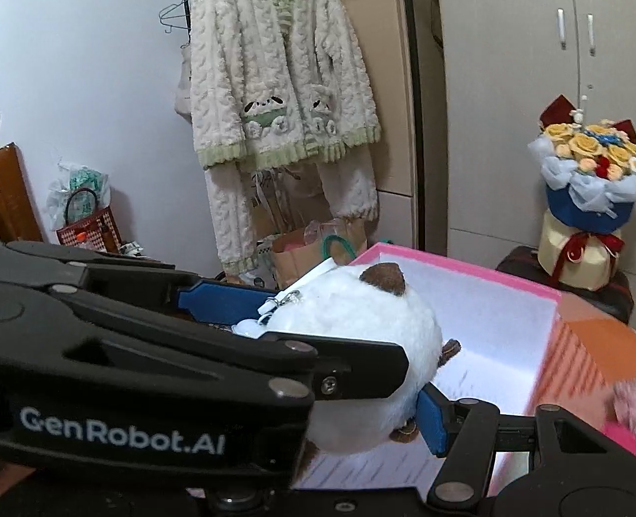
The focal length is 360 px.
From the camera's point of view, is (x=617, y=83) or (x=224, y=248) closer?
(x=617, y=83)

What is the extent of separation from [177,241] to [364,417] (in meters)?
1.53

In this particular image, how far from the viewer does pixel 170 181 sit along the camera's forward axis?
4.626 ft

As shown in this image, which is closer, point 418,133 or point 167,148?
point 418,133

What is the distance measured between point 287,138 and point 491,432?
37.27 inches

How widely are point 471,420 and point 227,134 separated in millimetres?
879

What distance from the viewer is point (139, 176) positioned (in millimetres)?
1305

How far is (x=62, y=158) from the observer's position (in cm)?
106.6

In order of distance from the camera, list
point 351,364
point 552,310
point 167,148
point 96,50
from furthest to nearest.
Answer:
point 167,148 > point 96,50 > point 552,310 > point 351,364

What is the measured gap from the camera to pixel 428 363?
0.410ft

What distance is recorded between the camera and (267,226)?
1549 mm

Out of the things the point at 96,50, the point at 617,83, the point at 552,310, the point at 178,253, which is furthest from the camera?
the point at 178,253

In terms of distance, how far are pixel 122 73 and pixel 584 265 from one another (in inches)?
60.71

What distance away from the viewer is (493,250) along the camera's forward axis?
0.96 metres

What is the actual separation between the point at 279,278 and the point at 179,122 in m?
0.77

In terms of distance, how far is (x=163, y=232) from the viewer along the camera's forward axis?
144.8 centimetres

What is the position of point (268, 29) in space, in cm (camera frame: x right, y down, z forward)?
(-13.6, -60.2, 82.6)

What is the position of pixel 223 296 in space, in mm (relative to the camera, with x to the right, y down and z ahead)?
(-41, 16, 158)

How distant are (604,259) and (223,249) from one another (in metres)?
0.96

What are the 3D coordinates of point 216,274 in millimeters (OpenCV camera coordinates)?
(-476, 66, 1688)

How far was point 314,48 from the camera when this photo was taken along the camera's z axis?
94.4 cm

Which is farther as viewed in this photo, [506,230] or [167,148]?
[167,148]

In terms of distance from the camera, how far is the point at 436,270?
36.0 centimetres
